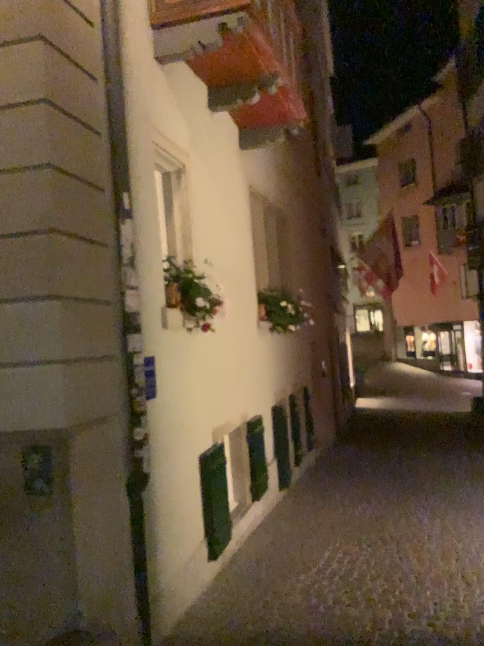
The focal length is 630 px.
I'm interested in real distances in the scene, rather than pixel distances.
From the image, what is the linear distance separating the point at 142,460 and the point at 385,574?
7.34ft

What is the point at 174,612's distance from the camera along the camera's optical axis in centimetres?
422

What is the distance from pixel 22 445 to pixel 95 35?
2.34 meters

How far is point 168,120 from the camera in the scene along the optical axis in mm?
4690

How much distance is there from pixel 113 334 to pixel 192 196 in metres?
1.80

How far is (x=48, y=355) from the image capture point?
3.03 meters

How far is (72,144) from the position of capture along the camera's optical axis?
3.19 m

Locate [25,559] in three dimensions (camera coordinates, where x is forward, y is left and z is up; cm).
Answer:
(302, 105, -114)

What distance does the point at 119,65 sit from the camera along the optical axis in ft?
13.0

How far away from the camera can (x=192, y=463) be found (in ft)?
16.1

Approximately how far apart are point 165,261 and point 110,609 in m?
2.32

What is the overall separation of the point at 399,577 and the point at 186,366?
88.1 inches

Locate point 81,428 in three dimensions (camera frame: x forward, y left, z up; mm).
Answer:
(3258, 838, -547)

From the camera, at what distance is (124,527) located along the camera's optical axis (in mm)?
3243

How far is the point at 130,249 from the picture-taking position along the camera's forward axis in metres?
4.04

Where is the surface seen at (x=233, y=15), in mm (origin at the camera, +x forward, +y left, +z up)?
(4552, 64, 2223)

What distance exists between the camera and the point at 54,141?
3.08m

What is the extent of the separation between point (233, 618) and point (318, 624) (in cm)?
55
